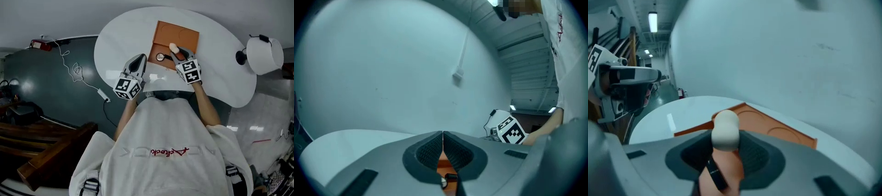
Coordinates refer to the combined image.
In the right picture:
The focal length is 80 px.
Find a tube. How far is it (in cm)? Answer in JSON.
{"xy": [726, 130], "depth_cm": 9.7}
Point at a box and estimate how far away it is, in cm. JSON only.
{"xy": [768, 125], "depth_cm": 18.5}
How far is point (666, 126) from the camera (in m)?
0.258
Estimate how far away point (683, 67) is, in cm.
140.3
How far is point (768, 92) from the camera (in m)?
0.371
